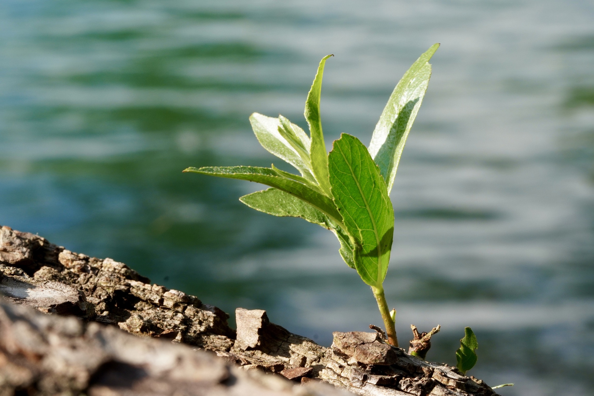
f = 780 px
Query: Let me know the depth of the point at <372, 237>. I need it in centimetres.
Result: 21
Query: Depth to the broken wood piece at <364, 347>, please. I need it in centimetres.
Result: 21
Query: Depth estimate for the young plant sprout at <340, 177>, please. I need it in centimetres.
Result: 19
